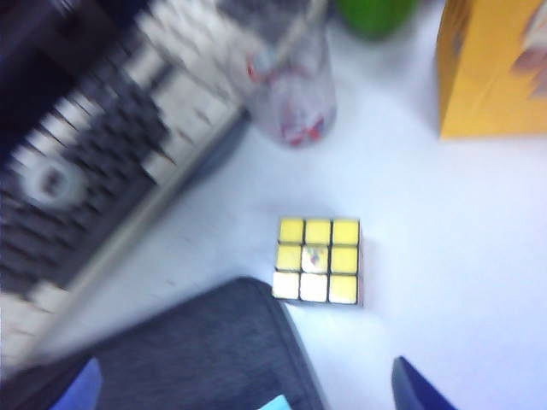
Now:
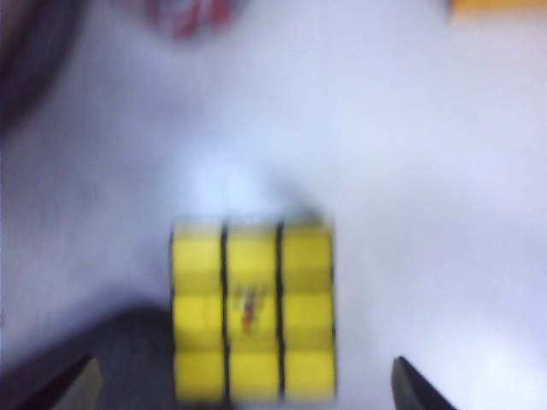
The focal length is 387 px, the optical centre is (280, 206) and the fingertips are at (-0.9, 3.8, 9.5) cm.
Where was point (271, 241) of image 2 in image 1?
[327, 223]
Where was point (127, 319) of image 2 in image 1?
[244, 279]
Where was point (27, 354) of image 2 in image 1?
[181, 300]
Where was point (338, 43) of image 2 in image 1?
[377, 147]
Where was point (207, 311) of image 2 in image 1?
[294, 253]
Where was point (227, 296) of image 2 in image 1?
[304, 246]
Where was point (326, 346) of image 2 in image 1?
[353, 273]
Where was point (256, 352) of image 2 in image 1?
[316, 274]
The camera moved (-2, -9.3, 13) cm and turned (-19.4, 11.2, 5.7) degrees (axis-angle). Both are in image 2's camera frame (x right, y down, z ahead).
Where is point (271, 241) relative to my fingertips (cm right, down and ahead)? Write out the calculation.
In image 1: (327, 223)
Lens distortion: small
Corrected for the turn = (327, 223) rotated by (19.4, -11.2, -5.7) degrees = (246, 87)
Parallax in y = 87 - 241 = -154 px
Pixels from centre = 87 - 206 = -119 px
Depth = (focal length · move down - pixels from centre · move ahead) / parallax = (387 · (-9.3) - (-119) · 13) / (-154) = (-3599.1 - (-1547)) / (-154) = -2052.1 / (-154) = 13.3 cm
Right of the camera = (x - centre x) · depth / focal length = (271 - 280) · 13.3 / 387 = -0.3 cm
Down from the camera = (y - centre y) · depth / focal length = (241 - 206) · 13.3 / 387 = 1.2 cm
From the fingertips = (right, down, depth) - fingertips = (-0.3, 1.2, 13.3) - (-0.9, 3.8, 9.5) = (0.6, -2.6, 3.8) cm
Is that point where the fingertips would close? no
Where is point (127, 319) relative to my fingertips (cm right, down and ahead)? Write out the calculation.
In image 1: (244, 279)
Lens distortion: small
Corrected for the turn = (244, 279) rotated by (19.4, -11.2, -5.7) degrees = (166, 154)
Parallax in y = 154 - 319 = -165 px
Pixels from centre = 154 - 206 = -52 px
Depth = (focal length · move down - pixels from centre · move ahead) / parallax = (387 · (-9.3) - (-52) · 13) / (-165) = (-3599.1 - (-676)) / (-165) = -2923.1 / (-165) = 17.7 cm
Right of the camera = (x - centre x) · depth / focal length = (127 - 280) · 17.7 / 387 = -7.0 cm
Down from the camera = (y - centre y) · depth / focal length = (319 - 206) · 17.7 / 387 = 5.2 cm
From the fingertips = (right, down, depth) - fingertips = (-7.0, 5.2, 17.7) - (-0.9, 3.8, 9.5) = (-6.1, 1.4, 8.2) cm
Is that point where the fingertips would close? no
